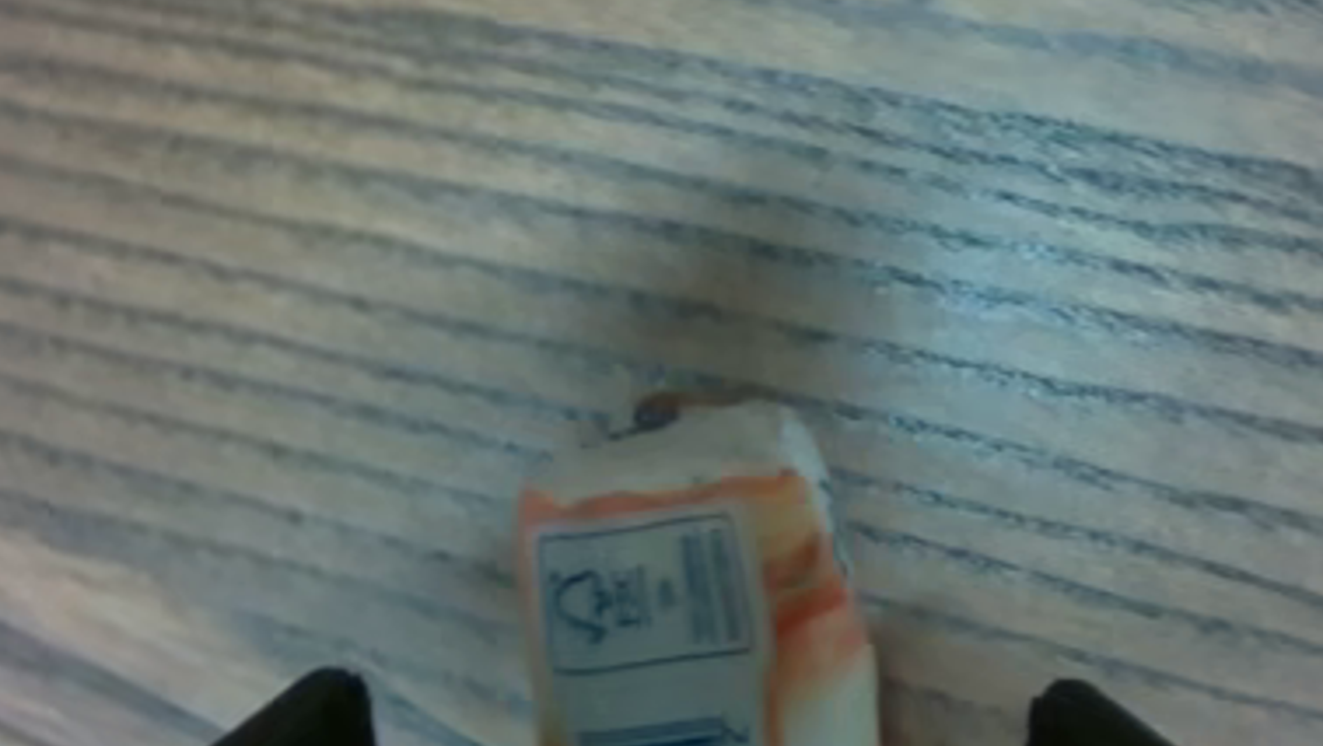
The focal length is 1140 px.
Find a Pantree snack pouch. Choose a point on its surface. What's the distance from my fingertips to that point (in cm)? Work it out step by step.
Where the fingertips would meet: pixel (708, 735), depth ≈ 9.5 cm
Pantree snack pouch: pixel (701, 656), depth ≈ 8.3 cm
Forward = object depth - fingertip depth = 8.3 - 9.5 = -1.2 cm
Right of the fingertips ≈ 0.0 cm
Down from the fingertips ≈ -1.0 cm
Distance = √(forward² + right² + down²) = √((-1.2)² + 0.0² + (-1.0)²) = 1.6 cm
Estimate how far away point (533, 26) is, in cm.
14.2
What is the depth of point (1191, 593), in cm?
13.5
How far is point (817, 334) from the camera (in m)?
0.138
